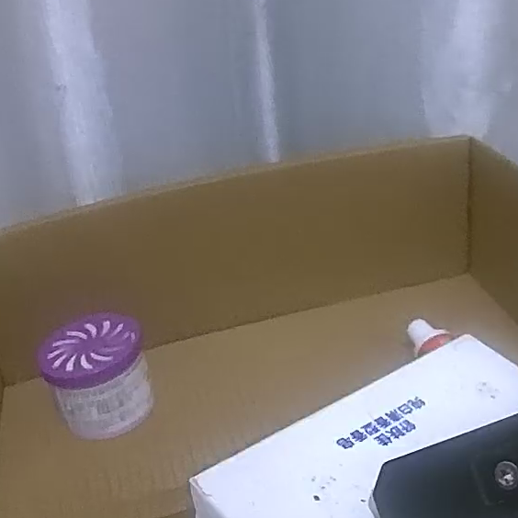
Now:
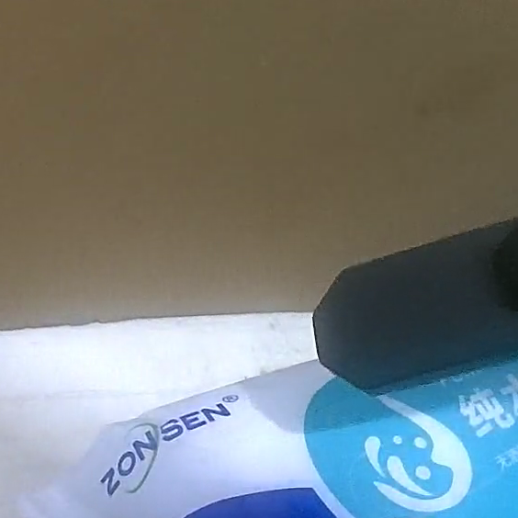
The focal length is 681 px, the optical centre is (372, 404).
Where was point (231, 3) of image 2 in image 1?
out of view
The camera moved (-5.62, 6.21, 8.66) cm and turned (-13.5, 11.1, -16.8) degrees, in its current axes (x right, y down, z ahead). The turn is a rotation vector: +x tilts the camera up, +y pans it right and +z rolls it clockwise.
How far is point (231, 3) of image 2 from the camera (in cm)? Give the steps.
In image 1: out of view, so can't triangulate
Estimated depth ≈ 14.3 cm
